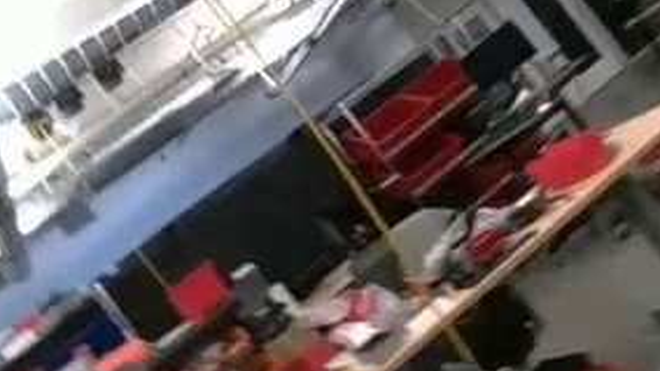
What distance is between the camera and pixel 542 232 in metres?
2.50

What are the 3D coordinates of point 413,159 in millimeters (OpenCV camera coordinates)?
(521, -156, 5065)

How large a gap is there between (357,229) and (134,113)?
1652 millimetres

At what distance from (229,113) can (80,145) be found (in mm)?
1034

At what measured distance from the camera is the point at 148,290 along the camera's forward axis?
15.144ft

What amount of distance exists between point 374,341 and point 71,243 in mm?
2843

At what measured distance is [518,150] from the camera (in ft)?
15.39

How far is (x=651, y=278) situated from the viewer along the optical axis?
3.59m

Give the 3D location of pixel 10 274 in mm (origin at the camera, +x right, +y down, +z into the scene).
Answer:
(-2062, 562, 4597)

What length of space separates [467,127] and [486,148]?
44.7cm

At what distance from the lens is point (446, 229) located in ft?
9.71

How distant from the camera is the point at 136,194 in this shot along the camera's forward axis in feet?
15.83

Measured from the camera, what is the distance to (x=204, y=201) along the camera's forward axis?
192.39 inches

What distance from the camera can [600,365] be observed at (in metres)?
2.52

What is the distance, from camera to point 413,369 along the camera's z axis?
2597 mm

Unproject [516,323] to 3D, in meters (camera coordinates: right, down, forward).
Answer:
(0.698, 0.530, 2.958)

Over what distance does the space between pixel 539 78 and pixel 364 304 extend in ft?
8.70

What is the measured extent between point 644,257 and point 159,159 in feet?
9.50
